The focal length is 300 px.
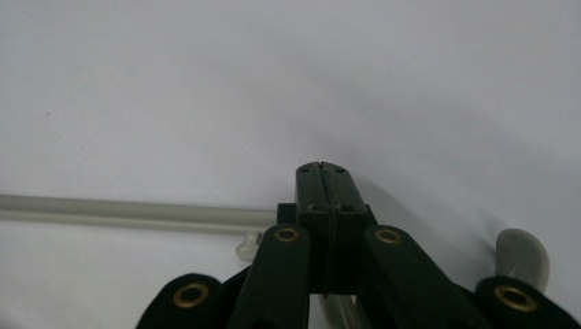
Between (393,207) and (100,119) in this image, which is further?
(100,119)

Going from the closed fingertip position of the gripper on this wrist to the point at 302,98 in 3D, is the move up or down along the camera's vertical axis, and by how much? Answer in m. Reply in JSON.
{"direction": "up", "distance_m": 0.039}

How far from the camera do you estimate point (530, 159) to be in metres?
0.13

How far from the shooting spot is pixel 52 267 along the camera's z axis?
0.398 ft

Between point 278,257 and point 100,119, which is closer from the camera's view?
point 278,257

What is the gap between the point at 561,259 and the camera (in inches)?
4.30

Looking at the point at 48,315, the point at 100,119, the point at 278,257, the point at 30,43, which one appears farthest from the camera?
the point at 30,43

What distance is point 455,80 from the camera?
144mm

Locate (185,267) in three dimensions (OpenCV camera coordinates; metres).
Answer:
(-0.038, 0.038, 0.109)

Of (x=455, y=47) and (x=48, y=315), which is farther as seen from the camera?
(x=455, y=47)

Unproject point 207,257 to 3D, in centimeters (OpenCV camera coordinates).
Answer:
(-2.7, 3.0, 9.7)

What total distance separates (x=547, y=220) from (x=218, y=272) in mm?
129

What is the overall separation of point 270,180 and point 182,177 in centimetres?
3.9

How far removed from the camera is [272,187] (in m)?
0.13

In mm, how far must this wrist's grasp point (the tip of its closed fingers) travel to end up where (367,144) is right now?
37

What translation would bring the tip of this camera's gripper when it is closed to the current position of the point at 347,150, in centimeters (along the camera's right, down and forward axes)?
(1.7, -1.3, 2.1)

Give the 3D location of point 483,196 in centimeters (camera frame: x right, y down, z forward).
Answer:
(8.0, 1.3, 12.3)

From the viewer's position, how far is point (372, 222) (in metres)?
0.09

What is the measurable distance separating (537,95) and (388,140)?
7.5 cm

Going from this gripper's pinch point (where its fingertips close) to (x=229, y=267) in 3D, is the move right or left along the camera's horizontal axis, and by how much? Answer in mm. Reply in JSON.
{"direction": "left", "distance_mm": 28}

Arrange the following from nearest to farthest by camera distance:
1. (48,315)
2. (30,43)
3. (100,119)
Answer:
(48,315) < (100,119) < (30,43)

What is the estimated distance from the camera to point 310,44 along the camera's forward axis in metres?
0.16

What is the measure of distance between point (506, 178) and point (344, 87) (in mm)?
81

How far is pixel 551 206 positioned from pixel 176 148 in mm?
162

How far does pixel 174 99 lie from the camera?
0.15 m

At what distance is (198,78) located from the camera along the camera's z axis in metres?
0.15
